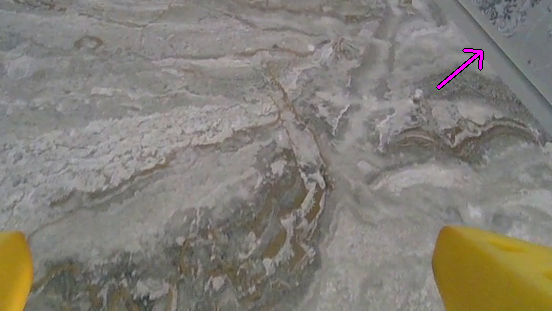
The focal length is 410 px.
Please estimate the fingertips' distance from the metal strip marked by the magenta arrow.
9.2 in

